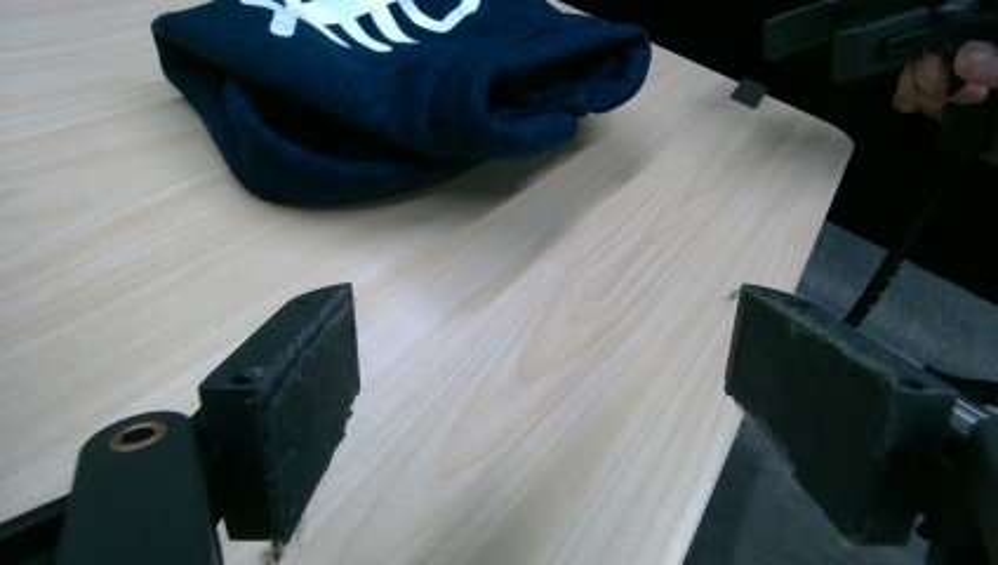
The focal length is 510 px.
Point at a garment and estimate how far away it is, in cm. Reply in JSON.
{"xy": [354, 95], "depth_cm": 19.6}
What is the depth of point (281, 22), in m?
0.22
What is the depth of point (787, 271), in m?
0.25
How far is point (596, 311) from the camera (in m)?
0.21
